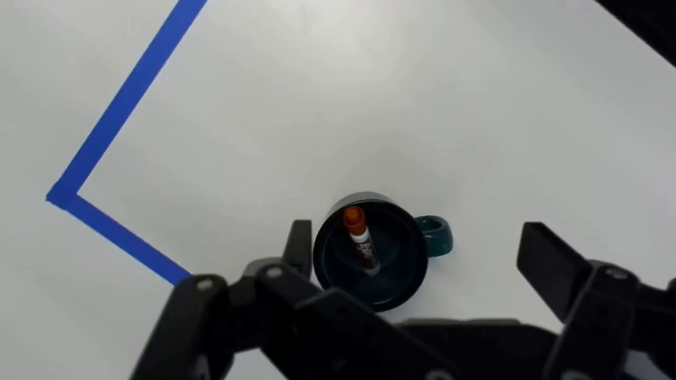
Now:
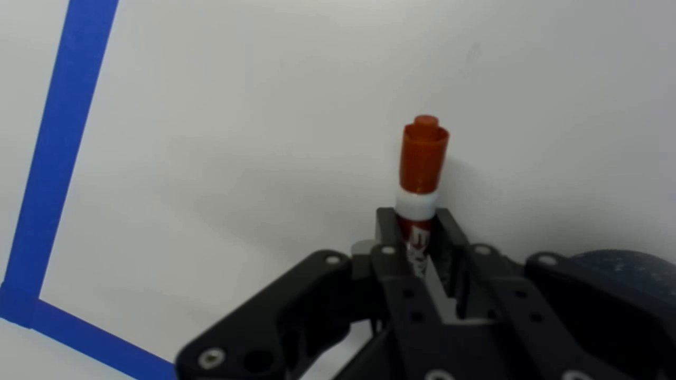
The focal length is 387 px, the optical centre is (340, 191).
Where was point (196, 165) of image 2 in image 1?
[188, 140]
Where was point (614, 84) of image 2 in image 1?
[370, 139]
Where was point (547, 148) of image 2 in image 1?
[344, 160]
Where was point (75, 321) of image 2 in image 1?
[96, 212]
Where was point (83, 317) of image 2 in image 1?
[101, 211]
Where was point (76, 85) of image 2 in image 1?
[137, 91]
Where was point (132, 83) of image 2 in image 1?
[166, 96]
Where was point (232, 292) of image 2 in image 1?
[190, 206]
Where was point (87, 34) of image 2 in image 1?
[151, 70]
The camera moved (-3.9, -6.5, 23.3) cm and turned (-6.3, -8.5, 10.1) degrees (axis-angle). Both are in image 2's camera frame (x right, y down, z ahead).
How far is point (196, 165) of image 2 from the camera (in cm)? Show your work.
In image 1: (188, 140)
Lens distortion: small
Corrected for the turn = (188, 140) rotated by (6.3, 8.5, -10.1) degrees = (239, 121)
Disparity in y = 121 − 165 = -44 px
Pixels from centre = 121 − 191 = -70 px
Depth = (focal length × move down − pixels from centre × move ahead) ÷ disparity = (387 × (-6.5) − (-70) × 23.3) ÷ (-44) = (-2515.5 − (-1631)) ÷ (-44) = -884.5 ÷ (-44) = 20.1 cm
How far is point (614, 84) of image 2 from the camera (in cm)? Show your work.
In image 1: (370, 139)
Lens distortion: small
Corrected for the turn = (370, 139) rotated by (6.3, 8.5, -10.1) degrees = (416, 83)
Disparity in x = 416 − 614 = -198 px
Pixels from centre = 416 − 340 = 76 px
Depth = (focal length × move right − pixels from centre × move ahead) ÷ disparity = (387 × (-3.9) − 76 × 23.3) ÷ (-198) = (-1509.3 − 1770.8) ÷ (-198) = -3280.1 ÷ (-198) = 16.6 cm
